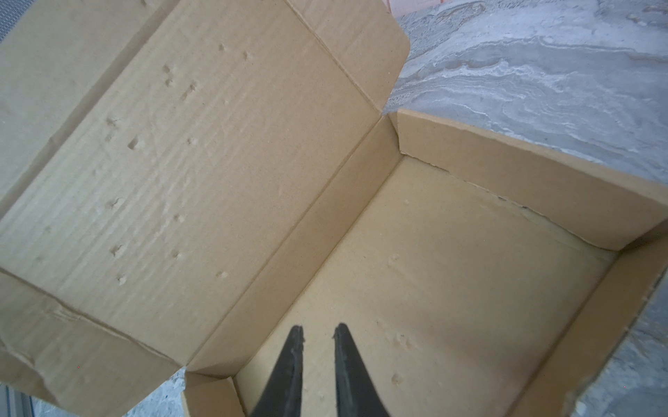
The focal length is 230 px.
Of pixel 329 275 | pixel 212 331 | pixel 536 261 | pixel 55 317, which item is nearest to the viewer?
pixel 55 317

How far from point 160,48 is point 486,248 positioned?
239 mm

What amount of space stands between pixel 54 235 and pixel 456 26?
0.406m

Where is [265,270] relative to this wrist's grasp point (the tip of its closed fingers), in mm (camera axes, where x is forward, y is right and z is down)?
(104, -43, 3)

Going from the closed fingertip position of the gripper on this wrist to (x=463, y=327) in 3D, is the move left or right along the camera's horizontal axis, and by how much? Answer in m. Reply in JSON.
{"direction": "right", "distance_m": 0.102}

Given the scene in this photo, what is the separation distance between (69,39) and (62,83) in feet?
0.061

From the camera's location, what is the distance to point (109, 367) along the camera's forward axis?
15.8 cm

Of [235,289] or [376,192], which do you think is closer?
[235,289]

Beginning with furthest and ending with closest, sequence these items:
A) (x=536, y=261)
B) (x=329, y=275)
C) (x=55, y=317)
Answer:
(x=329, y=275)
(x=536, y=261)
(x=55, y=317)

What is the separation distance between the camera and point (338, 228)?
226mm

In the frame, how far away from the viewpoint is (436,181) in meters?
0.213

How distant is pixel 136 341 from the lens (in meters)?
0.163

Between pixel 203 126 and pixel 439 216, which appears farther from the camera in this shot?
pixel 439 216

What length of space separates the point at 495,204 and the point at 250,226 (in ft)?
0.626

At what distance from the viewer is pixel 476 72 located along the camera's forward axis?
0.790 feet

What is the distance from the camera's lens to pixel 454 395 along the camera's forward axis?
14.9 cm

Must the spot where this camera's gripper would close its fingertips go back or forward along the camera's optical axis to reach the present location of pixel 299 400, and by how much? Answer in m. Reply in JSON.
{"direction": "back", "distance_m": 0.017}

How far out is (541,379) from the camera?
5.24 inches

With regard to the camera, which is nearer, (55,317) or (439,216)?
(55,317)

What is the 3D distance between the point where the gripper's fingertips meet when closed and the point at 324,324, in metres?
0.124

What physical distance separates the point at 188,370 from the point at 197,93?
0.203 metres

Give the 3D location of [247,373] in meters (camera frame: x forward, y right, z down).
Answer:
(0.223, -0.066, 0.152)

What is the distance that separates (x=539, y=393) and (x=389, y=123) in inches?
7.67

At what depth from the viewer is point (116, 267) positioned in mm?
142

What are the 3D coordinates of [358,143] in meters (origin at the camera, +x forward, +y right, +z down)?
(0.202, 0.035, -0.049)

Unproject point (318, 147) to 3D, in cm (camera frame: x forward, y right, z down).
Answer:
(18.2, 0.1, -4.1)

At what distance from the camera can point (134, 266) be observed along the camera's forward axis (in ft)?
0.483
